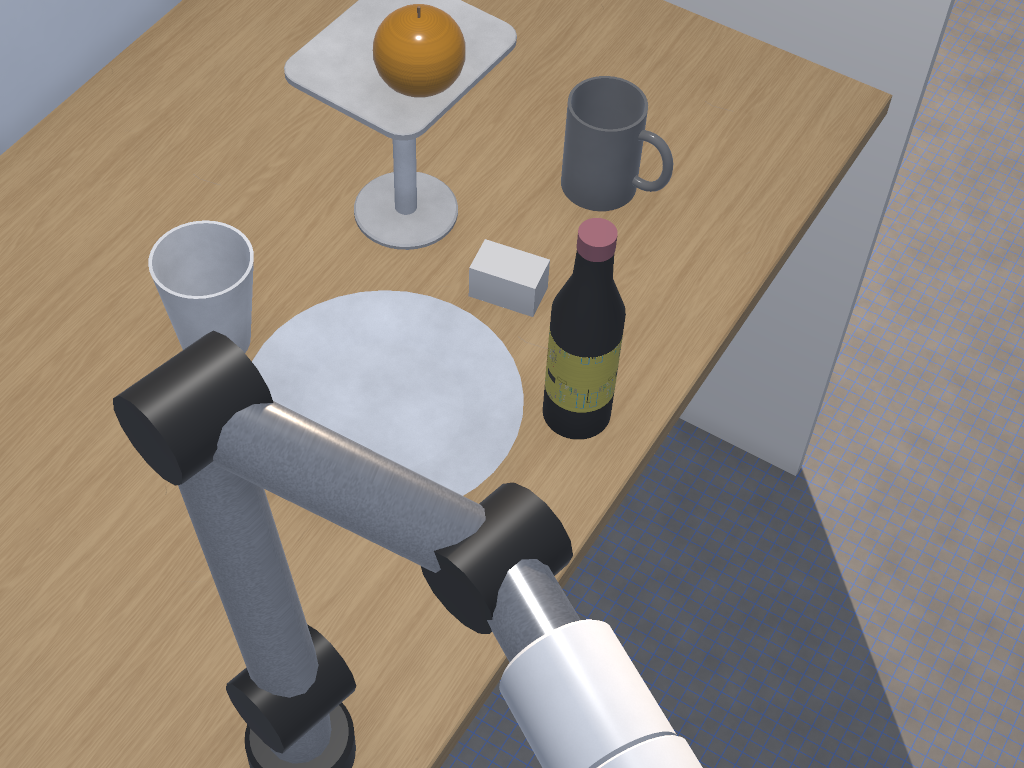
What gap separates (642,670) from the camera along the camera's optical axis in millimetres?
2135

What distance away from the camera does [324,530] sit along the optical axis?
128.7cm

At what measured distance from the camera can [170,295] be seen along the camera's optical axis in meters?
1.294

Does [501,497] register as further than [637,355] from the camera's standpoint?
No

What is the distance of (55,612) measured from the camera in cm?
123.3

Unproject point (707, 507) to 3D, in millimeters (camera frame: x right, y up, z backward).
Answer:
(287, -181, -2298)

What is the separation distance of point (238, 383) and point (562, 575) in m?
0.478

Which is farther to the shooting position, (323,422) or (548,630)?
(323,422)

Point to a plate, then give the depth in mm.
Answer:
(401,382), 1376 mm

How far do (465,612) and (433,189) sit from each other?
691 millimetres

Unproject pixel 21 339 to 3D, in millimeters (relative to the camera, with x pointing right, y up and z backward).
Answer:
(-437, 40, -1395)

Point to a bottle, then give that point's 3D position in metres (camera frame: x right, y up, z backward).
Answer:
[585,338], at (0.058, 0.036, -1.240)

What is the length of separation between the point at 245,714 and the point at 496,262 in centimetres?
50.6

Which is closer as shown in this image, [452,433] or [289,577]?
[289,577]

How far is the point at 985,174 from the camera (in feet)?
8.971

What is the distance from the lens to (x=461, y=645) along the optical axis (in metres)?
1.228

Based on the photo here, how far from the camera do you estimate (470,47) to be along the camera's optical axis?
4.424 feet

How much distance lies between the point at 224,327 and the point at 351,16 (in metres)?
0.294

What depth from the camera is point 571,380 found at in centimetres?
128.6
